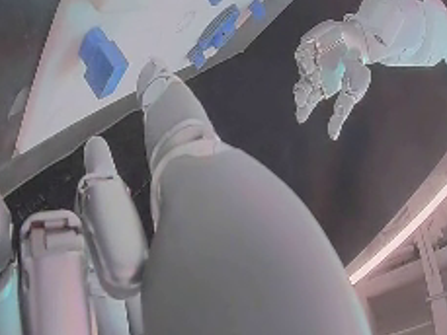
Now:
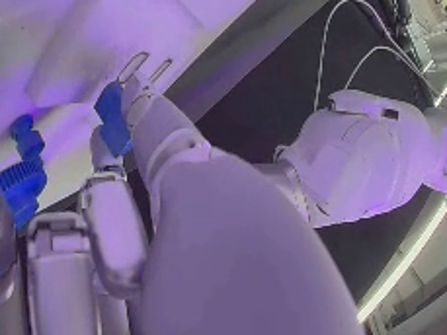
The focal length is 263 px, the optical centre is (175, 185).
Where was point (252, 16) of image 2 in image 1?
out of view
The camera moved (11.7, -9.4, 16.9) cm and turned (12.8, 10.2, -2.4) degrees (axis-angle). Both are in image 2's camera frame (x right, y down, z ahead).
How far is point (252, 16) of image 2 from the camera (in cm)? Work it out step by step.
In image 1: out of view, so can't triangulate
Depth ≈ 24.9 cm
